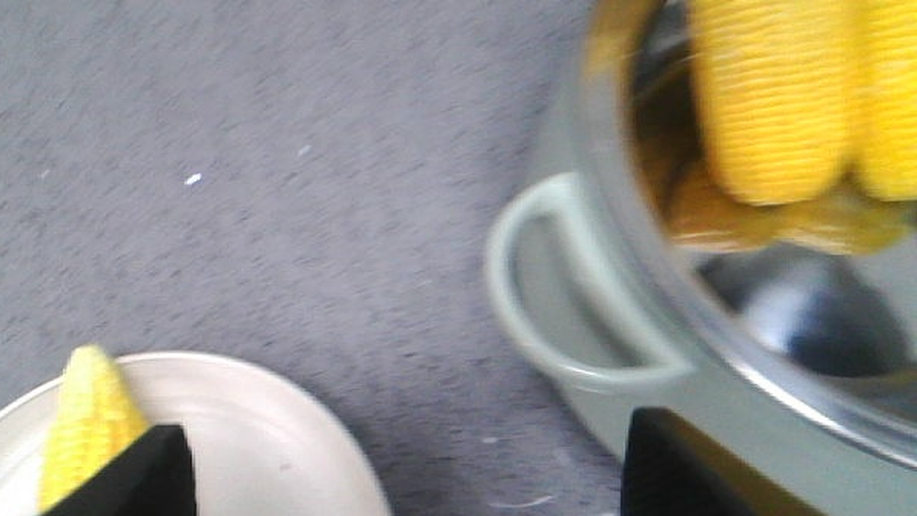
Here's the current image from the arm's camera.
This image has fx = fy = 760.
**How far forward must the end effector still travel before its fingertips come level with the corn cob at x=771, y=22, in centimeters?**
16.2 cm

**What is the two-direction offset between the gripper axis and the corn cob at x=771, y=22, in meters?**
0.121 m to the right and 0.056 m up

